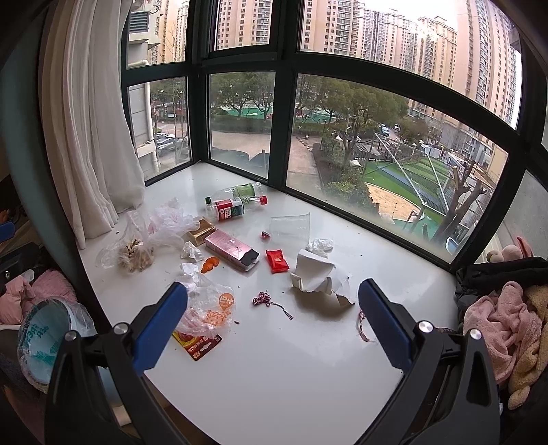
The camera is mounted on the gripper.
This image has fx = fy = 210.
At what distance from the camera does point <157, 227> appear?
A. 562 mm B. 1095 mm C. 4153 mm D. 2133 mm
A
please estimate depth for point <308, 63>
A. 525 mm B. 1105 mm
A
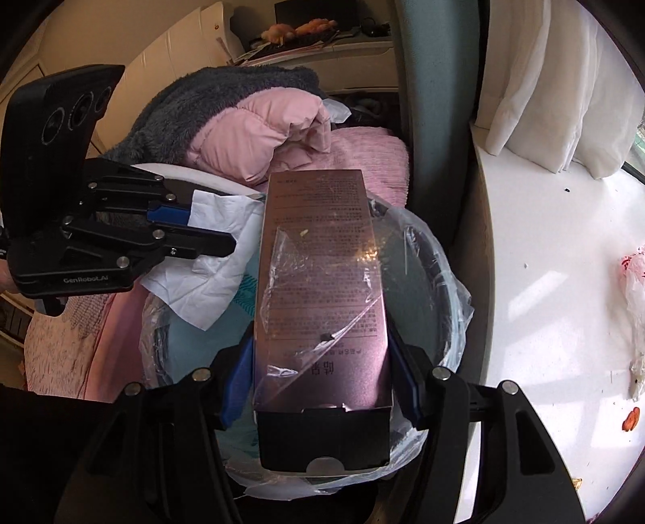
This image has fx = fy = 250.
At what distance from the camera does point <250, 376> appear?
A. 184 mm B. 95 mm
B
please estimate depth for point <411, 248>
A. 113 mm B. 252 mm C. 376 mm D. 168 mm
D
